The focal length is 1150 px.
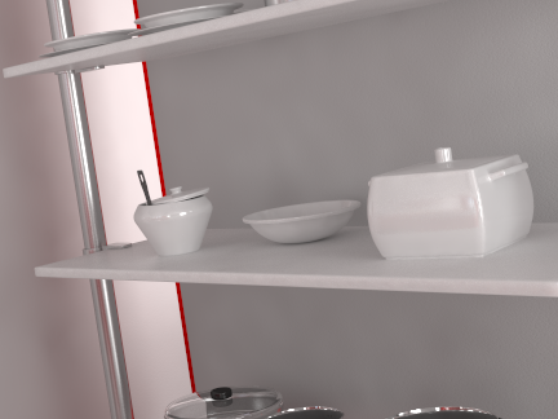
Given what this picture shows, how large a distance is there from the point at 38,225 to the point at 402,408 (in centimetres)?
129

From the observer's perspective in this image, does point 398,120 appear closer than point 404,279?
No

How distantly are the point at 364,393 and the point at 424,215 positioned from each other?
35.7 inches

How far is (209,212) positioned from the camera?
273 cm

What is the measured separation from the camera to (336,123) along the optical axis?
285cm

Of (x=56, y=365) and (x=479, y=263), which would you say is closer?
(x=479, y=263)

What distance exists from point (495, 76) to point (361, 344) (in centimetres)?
78

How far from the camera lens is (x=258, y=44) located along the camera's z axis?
2.99 m

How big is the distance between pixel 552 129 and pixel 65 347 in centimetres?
176

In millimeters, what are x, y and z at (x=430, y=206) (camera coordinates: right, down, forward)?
(274, -7, 2155)

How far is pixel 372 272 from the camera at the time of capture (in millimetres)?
2127

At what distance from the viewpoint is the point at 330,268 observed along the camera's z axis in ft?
7.33

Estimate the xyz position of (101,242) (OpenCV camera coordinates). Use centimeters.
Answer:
(-48, 9, 309)

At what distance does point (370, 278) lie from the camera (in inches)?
82.2

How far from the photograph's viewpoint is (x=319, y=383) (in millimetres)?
3055

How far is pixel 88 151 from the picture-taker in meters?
3.07

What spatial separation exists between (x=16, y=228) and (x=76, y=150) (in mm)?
507

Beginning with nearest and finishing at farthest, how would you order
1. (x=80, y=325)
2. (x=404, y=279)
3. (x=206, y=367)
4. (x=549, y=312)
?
(x=404, y=279)
(x=549, y=312)
(x=206, y=367)
(x=80, y=325)

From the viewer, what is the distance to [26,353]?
345cm

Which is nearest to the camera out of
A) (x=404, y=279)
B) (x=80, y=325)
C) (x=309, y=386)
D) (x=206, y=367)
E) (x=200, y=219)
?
(x=404, y=279)

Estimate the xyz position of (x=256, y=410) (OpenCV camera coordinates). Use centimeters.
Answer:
(-6, 49, 283)

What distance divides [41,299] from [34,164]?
0.42 m

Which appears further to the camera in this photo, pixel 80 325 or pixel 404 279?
pixel 80 325
